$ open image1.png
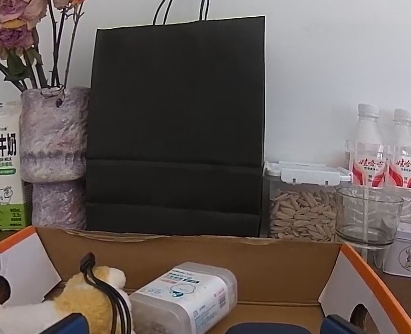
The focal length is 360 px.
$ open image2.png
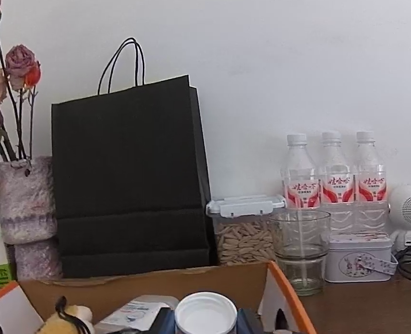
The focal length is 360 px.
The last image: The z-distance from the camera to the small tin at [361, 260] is 0.474 meters.
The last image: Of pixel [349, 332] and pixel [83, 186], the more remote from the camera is pixel [83, 186].
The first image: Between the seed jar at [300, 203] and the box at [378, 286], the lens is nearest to the box.
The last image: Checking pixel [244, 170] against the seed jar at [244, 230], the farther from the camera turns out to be pixel [244, 170].
